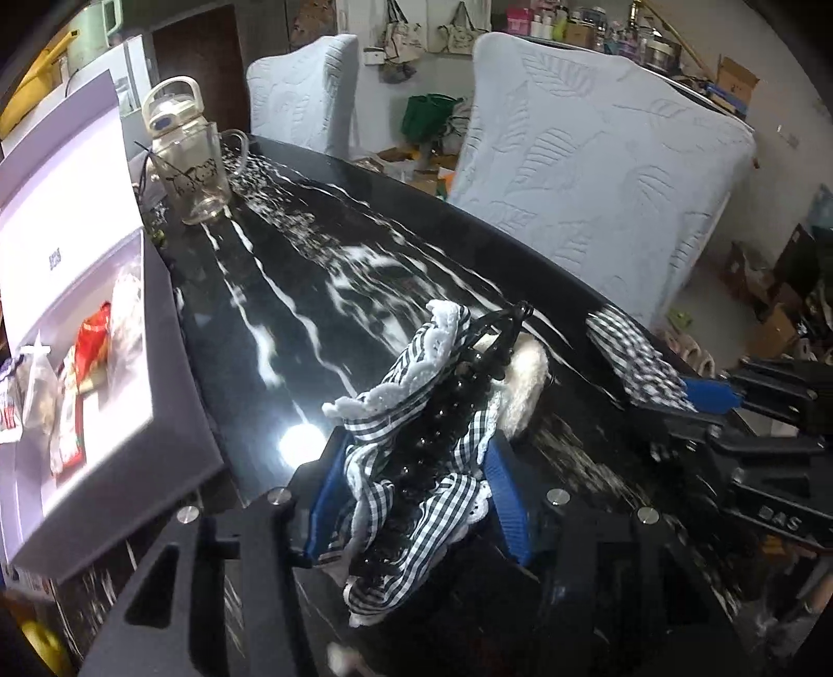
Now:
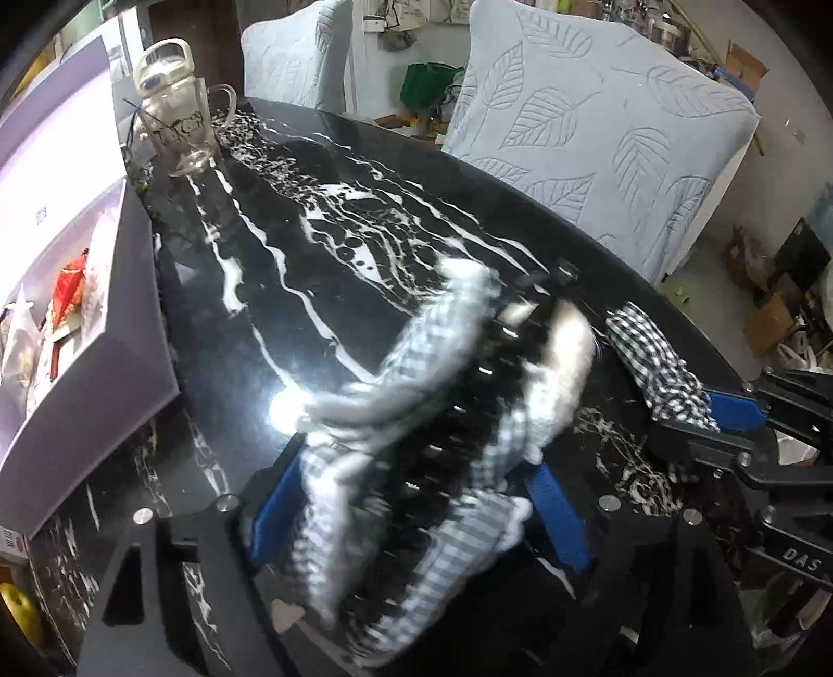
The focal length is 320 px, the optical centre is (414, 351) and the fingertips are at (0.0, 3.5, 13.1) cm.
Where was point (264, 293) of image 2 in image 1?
[300, 367]
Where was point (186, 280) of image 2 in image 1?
[214, 343]
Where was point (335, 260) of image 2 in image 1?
[366, 333]
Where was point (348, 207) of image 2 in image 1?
[373, 274]
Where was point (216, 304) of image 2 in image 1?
[251, 375]
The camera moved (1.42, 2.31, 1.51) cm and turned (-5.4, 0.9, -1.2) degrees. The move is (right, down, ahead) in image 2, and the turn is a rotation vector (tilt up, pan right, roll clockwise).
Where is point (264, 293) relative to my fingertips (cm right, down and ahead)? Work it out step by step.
Match in image 1: (300, 367)
Lens distortion: too large to triangulate
Depth ≈ 16.1 cm
Right of the camera ≈ -8.3 cm
Down from the camera ≈ -3.2 cm
From the fingertips = (right, down, depth) - fingertips = (-8.3, -3.2, 16.1) - (0.0, 3.5, 13.1) = (-8.3, -6.7, 3.0) cm
If I closed now, would that point be between the fingertips? no
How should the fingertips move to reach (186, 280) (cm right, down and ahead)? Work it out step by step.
Match in image 1: (214, 343)
Lens distortion: too large to triangulate
Depth ≈ 16.9 cm
Right of the camera ≈ -15.2 cm
Down from the camera ≈ -4.7 cm
From the fingertips = (right, down, depth) - fingertips = (-15.2, -4.7, 16.9) - (0.0, 3.5, 13.1) = (-15.2, -8.2, 3.8) cm
If I closed now, would that point be between the fingertips? no
